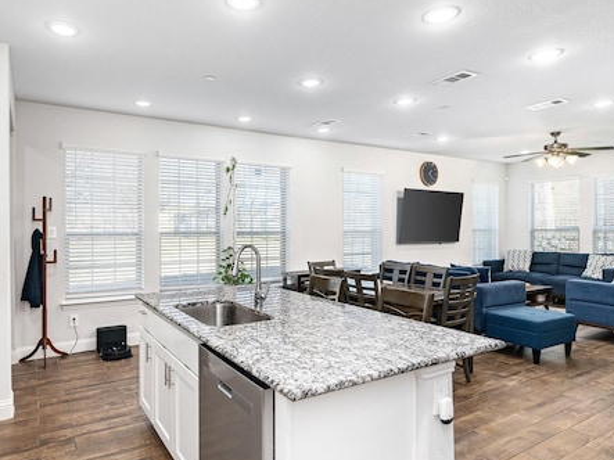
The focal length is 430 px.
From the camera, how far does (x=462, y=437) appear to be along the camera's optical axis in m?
3.03

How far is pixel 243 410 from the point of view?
1.56 m

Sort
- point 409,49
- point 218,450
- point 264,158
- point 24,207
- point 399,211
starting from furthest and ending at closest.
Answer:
1. point 399,211
2. point 264,158
3. point 24,207
4. point 409,49
5. point 218,450

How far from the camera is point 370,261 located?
7.39 metres

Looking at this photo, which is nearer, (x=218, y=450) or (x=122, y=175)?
(x=218, y=450)

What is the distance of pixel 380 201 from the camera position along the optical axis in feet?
24.6

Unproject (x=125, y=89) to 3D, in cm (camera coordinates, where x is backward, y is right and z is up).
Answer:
(-404, -177, 137)

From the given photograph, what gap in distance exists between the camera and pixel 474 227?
9.11m

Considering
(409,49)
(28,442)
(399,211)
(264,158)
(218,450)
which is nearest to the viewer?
(218,450)

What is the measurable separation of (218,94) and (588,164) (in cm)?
741

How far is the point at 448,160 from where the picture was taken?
8555 millimetres

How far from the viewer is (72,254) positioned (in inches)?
180

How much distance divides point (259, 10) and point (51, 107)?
306 centimetres

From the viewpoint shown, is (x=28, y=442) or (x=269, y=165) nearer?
(x=28, y=442)

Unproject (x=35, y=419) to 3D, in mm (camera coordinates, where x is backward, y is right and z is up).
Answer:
(-2944, -1995, -1391)

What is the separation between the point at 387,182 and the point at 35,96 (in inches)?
213

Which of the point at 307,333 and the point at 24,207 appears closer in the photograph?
the point at 307,333

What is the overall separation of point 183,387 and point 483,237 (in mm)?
8339

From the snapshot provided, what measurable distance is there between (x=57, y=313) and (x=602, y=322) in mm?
6462

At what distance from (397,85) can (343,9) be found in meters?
1.63

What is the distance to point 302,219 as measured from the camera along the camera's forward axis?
651 centimetres

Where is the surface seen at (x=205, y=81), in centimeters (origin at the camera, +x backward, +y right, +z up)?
(-390, -94, 137)

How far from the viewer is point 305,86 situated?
4.17 metres
